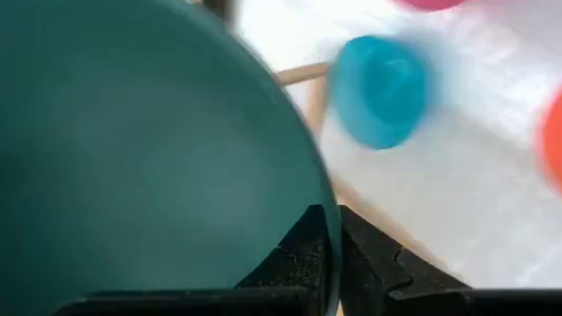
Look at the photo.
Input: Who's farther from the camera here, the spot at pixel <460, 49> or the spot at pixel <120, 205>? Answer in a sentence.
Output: It would be the spot at pixel <460, 49>.
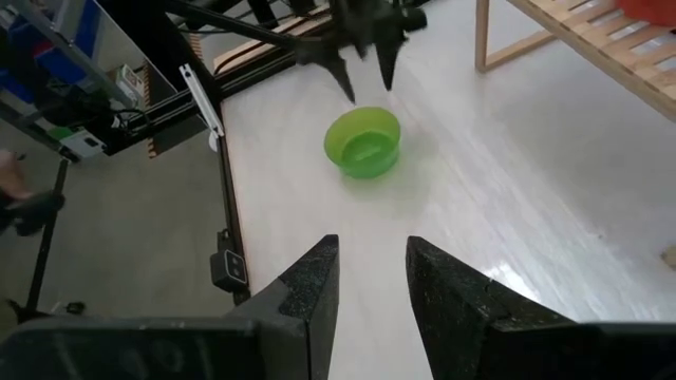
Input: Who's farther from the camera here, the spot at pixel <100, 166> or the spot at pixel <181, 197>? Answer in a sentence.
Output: It would be the spot at pixel <100, 166>.
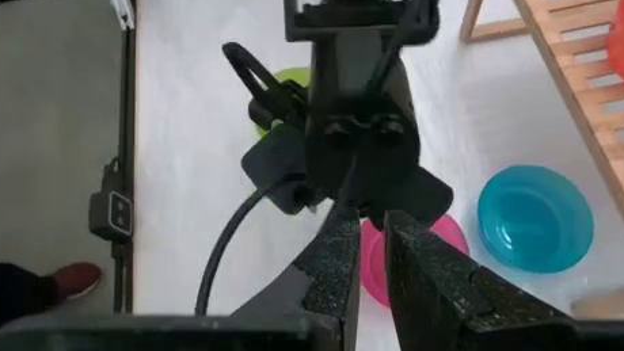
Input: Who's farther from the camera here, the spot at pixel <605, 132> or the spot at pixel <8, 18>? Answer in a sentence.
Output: It would be the spot at pixel <8, 18>.
